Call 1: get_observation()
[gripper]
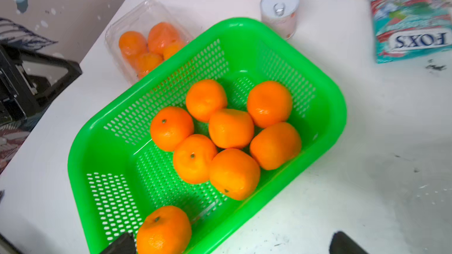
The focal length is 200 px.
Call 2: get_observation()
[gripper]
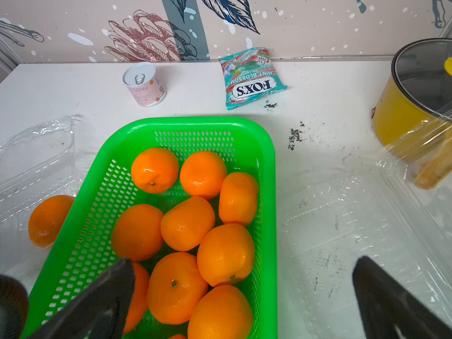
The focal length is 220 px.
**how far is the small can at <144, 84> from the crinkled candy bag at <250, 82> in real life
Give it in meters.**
~0.228 meters.

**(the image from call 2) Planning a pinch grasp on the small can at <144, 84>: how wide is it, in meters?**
~0.066 meters.

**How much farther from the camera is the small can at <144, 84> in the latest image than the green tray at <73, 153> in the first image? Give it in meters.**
0.165 meters.

